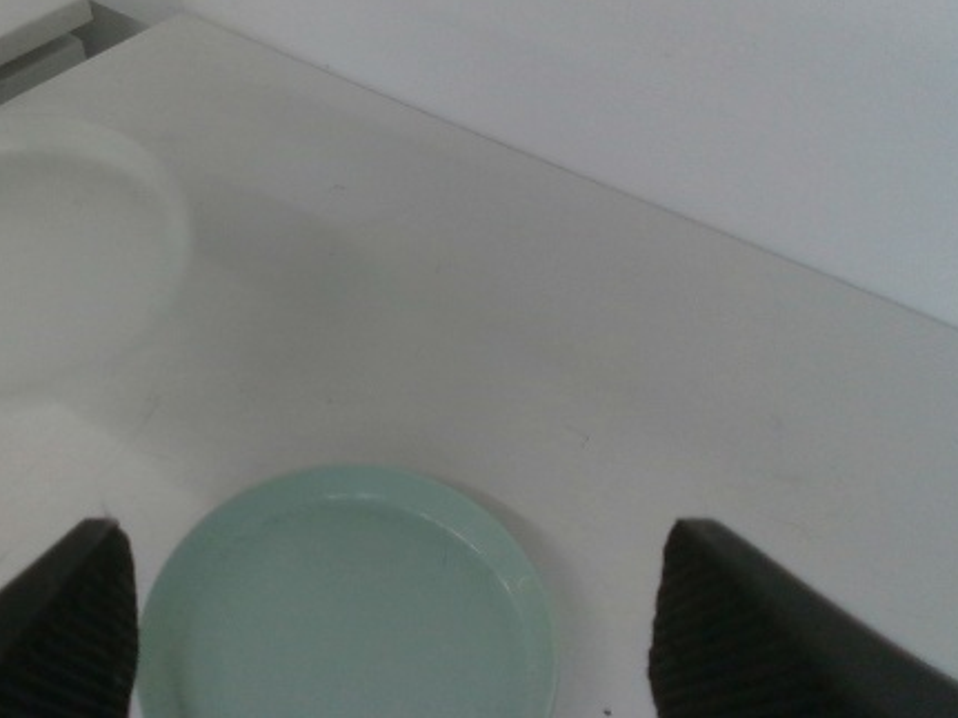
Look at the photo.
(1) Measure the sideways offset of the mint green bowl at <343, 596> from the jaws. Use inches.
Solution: left by 0.4
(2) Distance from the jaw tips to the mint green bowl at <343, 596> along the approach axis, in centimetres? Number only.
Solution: 30.7
